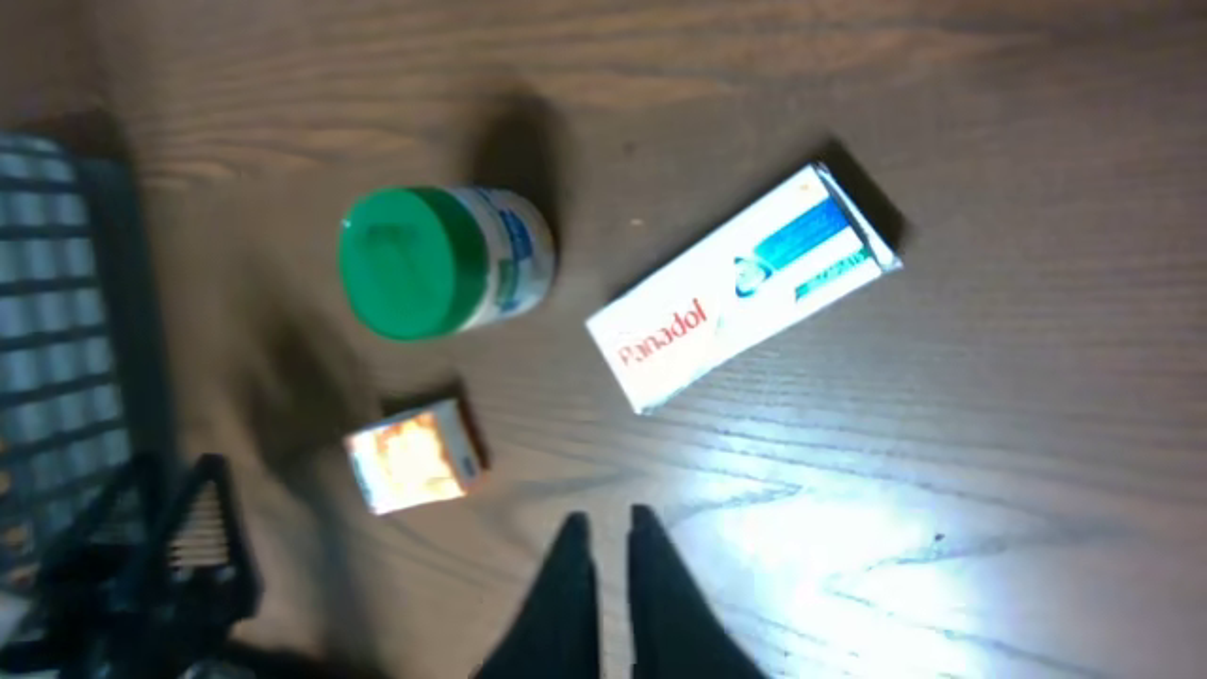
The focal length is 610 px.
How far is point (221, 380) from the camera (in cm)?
46.4
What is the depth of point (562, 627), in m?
0.06
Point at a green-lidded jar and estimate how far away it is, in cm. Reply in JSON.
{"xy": [446, 248], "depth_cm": 24.5}
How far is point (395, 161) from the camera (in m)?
0.35
